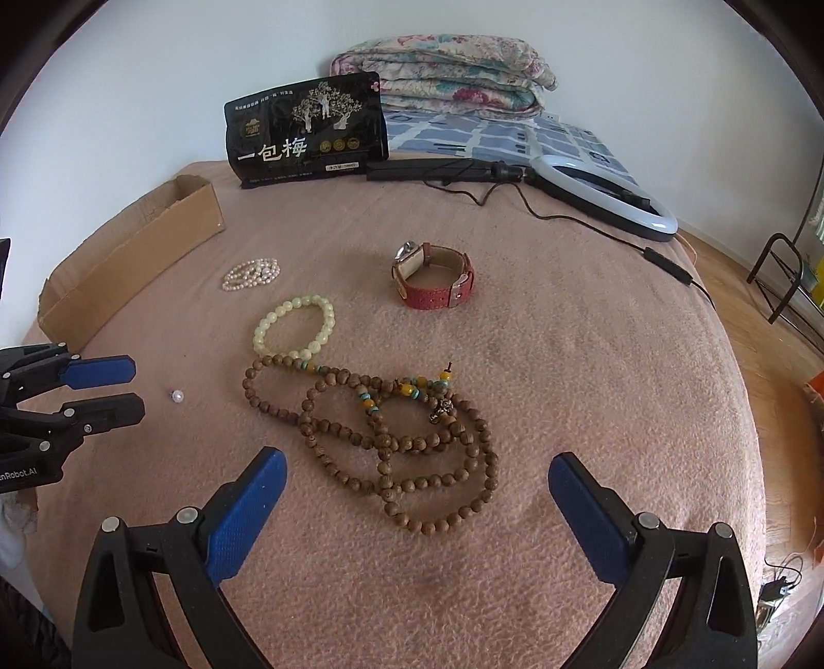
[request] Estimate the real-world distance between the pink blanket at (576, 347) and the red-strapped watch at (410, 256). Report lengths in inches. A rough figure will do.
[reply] 5 inches.
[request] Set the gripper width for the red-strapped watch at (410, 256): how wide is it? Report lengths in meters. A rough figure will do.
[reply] 0.06 meters.
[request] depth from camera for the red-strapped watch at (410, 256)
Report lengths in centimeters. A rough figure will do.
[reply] 22 centimeters.
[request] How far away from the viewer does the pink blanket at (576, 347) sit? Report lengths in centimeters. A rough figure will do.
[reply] 20 centimeters.
